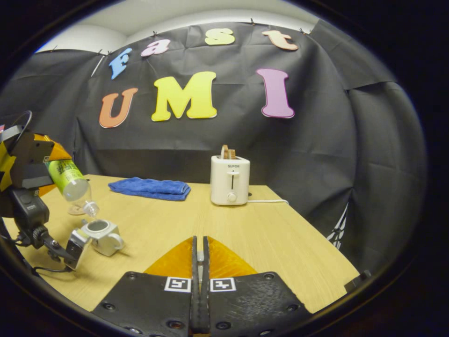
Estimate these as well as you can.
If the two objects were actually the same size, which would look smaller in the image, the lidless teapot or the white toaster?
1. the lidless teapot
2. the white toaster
2.

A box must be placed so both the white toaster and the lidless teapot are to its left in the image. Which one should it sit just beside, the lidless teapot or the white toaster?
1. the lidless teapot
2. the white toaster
2.

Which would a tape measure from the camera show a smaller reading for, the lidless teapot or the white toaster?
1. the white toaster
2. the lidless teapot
2.

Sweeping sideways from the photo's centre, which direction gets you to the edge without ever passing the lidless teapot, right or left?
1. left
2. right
2.

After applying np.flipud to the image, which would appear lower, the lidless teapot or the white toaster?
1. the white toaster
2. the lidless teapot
1.

